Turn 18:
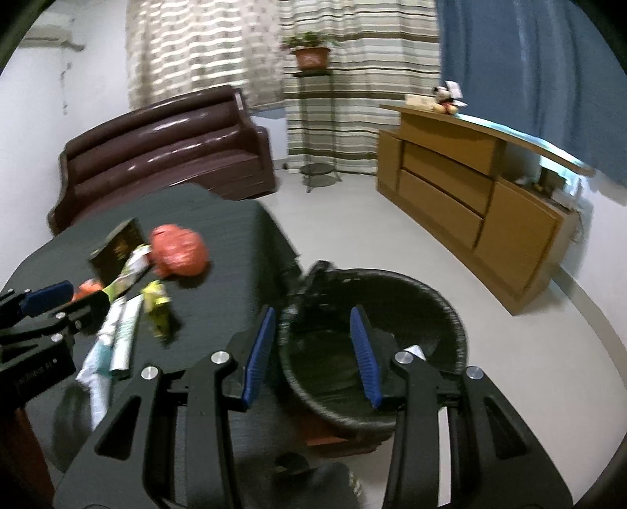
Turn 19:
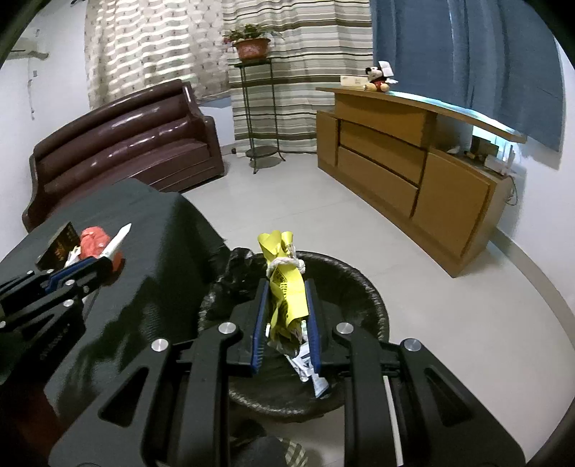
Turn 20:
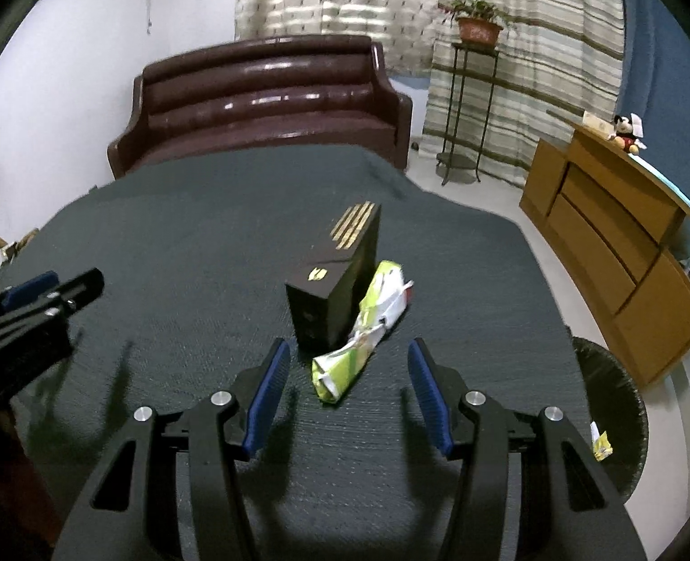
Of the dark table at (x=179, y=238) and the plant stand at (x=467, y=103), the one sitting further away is the plant stand.
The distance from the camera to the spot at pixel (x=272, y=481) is 0.1 m.
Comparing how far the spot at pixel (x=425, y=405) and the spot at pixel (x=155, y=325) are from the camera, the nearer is the spot at pixel (x=425, y=405).
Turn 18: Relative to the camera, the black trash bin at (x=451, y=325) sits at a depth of 0.3 m.
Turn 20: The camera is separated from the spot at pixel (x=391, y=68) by 1.6 m.
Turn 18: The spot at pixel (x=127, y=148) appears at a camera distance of 1.4 m.
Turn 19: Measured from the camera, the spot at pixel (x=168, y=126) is 1.6 m away.
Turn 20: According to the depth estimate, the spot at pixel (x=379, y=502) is 0.1 m from the camera.
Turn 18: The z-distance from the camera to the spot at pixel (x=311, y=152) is 1.9 m.
